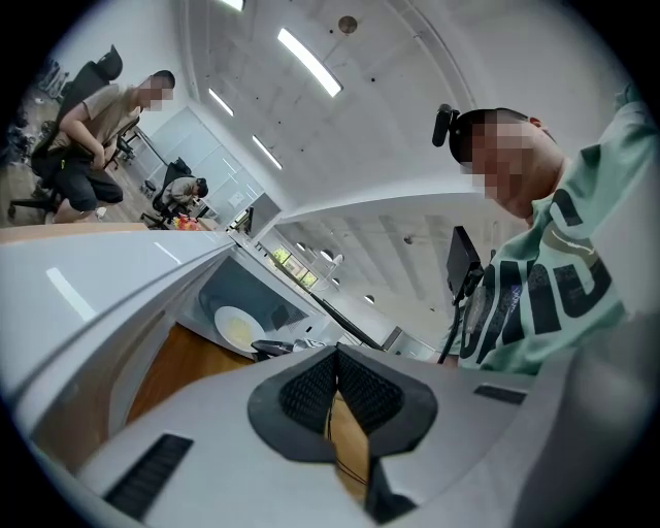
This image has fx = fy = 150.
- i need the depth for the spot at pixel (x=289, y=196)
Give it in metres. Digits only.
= 5.15
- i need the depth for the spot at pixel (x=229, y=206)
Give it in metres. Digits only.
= 4.25
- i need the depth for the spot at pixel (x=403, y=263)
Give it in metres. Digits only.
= 4.95
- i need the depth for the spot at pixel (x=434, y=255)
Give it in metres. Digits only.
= 3.56
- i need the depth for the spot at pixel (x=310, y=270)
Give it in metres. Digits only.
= 8.20
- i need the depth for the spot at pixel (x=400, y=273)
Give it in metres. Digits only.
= 5.61
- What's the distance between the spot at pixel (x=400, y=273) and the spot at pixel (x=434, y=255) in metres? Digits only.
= 2.12
